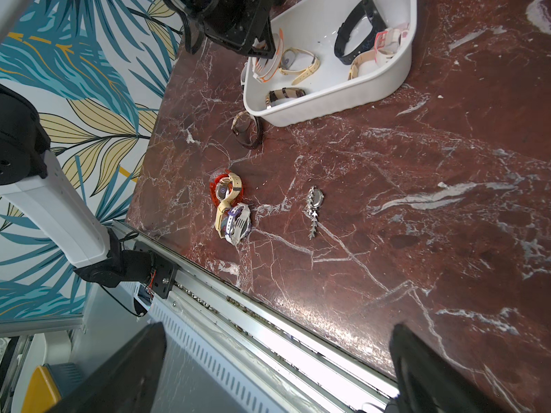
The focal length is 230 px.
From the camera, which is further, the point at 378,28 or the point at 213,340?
the point at 213,340

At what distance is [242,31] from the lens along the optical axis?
10.79 inches

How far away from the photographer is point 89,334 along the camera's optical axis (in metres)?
0.659

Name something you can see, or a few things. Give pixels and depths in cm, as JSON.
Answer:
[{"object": "white-and-orange watch", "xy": [269, 66], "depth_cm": 38.6}]

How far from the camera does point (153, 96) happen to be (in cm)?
77.6

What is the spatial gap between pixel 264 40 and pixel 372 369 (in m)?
0.428

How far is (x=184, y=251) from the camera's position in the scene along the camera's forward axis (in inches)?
19.53

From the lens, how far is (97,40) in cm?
64.2

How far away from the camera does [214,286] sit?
0.423 meters

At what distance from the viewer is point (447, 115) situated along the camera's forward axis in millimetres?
266

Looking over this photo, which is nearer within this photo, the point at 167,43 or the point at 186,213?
the point at 186,213

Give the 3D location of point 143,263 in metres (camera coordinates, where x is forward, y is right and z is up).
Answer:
(0.507, -0.290, -0.116)

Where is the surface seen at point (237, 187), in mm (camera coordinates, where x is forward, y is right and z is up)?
(373, -61, 29)

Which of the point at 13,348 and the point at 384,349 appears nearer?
the point at 384,349

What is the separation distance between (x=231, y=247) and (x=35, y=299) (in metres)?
0.640

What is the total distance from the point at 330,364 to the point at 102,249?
0.402m

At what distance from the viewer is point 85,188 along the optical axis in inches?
26.51

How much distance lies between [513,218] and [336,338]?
0.700ft
